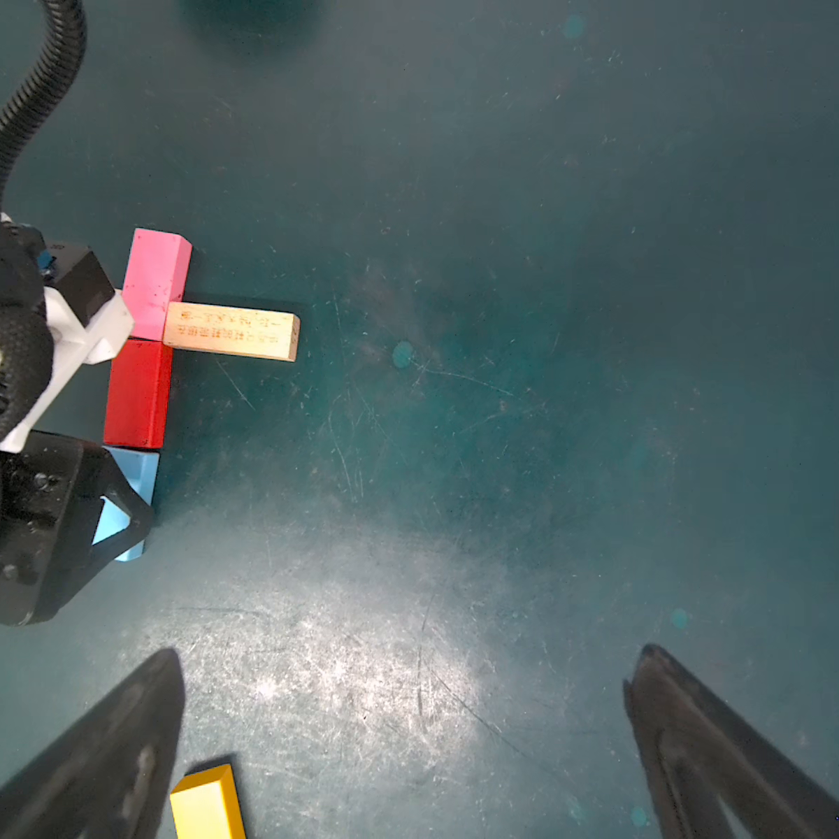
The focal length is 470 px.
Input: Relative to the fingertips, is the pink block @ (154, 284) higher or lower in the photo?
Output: Higher.
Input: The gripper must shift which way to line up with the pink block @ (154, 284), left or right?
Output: Left.
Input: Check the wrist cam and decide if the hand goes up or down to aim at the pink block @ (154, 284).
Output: Up.
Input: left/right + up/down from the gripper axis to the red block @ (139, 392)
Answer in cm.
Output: Left by 15.3 centimeters, then down by 2.7 centimeters.
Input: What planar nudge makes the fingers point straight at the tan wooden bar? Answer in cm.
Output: Left by 9.6 centimeters, then up by 0.3 centimeters.
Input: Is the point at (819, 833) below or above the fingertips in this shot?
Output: Below.
